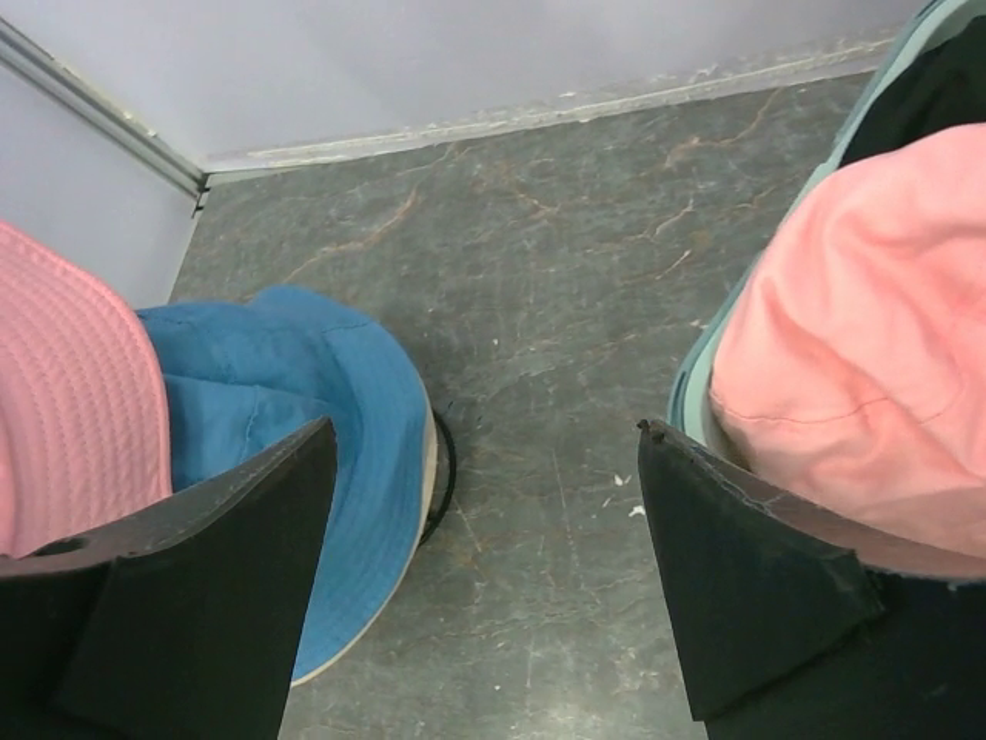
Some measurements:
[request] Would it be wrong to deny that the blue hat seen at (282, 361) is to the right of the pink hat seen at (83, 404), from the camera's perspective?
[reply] yes
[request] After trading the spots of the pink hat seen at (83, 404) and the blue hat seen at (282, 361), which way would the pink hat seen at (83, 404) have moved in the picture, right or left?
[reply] right
